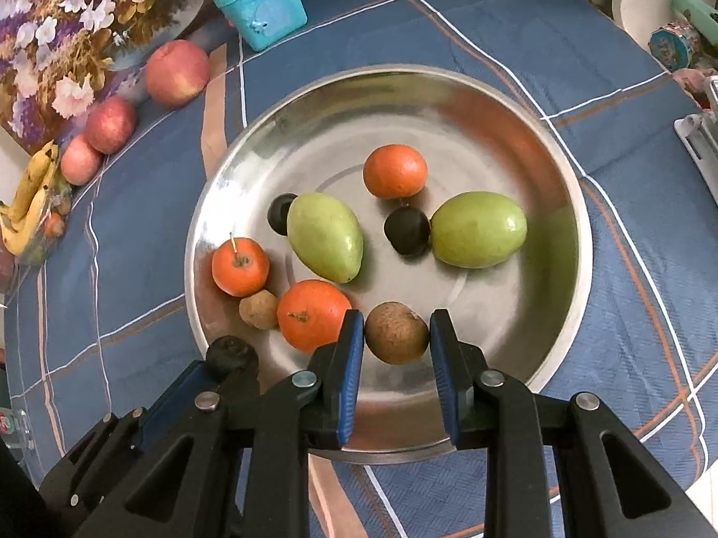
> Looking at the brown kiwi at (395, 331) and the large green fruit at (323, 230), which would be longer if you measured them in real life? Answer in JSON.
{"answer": "large green fruit"}
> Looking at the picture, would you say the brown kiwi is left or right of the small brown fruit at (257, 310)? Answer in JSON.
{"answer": "right"}
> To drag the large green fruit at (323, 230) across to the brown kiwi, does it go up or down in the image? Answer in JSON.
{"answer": "down"}
